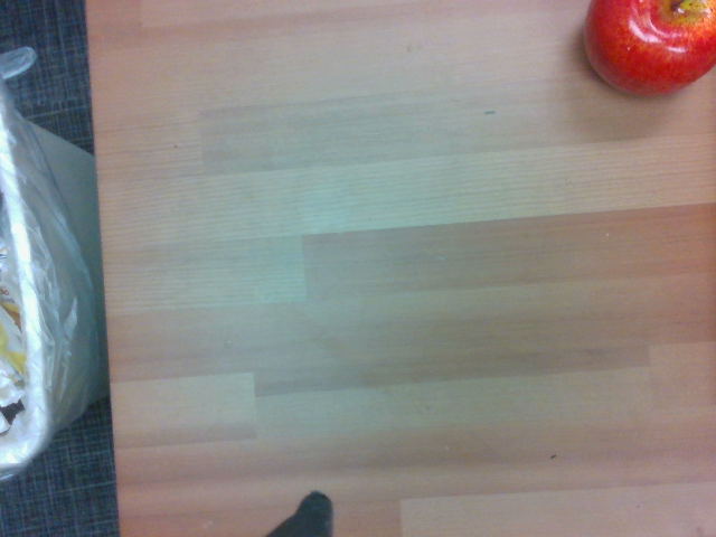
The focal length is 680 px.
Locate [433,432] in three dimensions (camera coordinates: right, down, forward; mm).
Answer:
(44, 100, 400)

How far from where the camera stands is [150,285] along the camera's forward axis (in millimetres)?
408

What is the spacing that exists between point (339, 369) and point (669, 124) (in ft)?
0.794

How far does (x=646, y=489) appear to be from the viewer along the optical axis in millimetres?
395

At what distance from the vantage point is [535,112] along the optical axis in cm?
40.5

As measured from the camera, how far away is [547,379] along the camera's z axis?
399 mm

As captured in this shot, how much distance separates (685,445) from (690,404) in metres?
0.024

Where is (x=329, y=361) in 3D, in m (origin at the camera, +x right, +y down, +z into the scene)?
(-0.018, 0.059, 0.403)

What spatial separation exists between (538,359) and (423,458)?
8.9 cm

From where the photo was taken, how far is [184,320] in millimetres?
407

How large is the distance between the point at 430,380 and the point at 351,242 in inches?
3.72

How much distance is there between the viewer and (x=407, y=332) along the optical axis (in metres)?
0.402

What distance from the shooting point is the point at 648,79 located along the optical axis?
0.364 meters

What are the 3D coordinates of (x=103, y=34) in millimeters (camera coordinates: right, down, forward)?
(-155, -138, 415)

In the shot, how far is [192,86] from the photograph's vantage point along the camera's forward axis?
411 mm

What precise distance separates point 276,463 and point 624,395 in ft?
0.680

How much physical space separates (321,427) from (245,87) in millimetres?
209

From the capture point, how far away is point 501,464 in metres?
0.398
